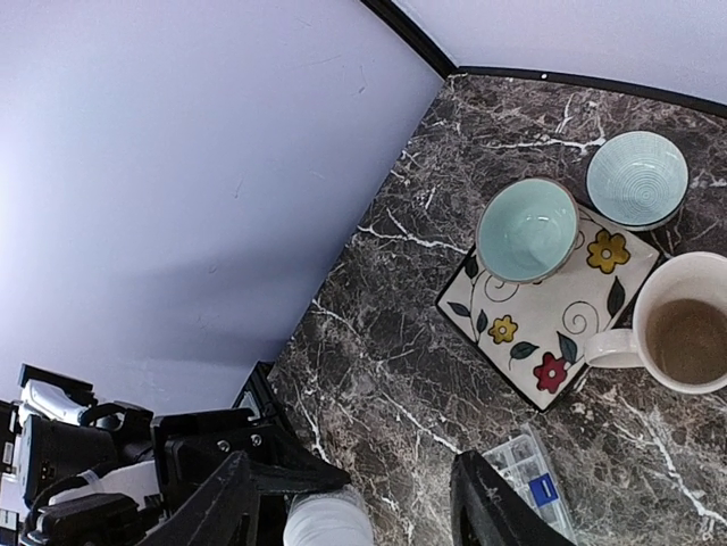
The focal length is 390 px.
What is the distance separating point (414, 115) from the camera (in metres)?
0.729

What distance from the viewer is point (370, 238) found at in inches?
26.42

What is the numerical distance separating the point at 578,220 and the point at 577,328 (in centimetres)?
11.1

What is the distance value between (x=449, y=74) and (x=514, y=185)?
422 millimetres

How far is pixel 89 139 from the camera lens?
18.85 inches

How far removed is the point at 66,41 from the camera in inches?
15.58

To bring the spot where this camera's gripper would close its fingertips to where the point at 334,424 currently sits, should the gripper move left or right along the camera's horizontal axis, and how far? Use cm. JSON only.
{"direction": "left", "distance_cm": 2.9}

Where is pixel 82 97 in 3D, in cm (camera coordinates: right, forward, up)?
(-40.8, 44.7, 26.6)

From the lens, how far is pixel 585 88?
434mm

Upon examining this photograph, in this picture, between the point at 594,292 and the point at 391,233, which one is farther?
the point at 391,233

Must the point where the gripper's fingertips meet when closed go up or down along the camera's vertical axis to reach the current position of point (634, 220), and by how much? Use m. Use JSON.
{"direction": "up", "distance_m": 0.106}

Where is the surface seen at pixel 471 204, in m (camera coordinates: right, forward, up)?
(0.169, 0.530, 0.099)

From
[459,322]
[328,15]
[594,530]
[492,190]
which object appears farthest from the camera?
[328,15]

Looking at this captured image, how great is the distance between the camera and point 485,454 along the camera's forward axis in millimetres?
376

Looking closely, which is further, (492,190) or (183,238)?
(183,238)

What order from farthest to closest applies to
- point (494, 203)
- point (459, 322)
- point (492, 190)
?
point (492, 190)
point (459, 322)
point (494, 203)

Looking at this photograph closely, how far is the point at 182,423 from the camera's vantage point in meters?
0.180

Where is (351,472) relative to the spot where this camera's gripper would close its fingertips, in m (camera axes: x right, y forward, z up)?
(-0.002, 0.421, -0.235)

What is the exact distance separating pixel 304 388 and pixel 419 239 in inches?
12.62

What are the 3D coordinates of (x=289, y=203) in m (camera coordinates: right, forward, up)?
(-0.115, 0.685, 0.127)

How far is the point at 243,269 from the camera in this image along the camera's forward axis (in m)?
0.694

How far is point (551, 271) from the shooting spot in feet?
1.119

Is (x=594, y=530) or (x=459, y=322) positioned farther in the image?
(x=459, y=322)

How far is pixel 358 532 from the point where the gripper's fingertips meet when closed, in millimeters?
42

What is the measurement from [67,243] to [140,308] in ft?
0.579

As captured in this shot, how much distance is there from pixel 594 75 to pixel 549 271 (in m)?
0.345

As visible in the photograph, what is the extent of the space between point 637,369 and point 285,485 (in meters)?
0.342
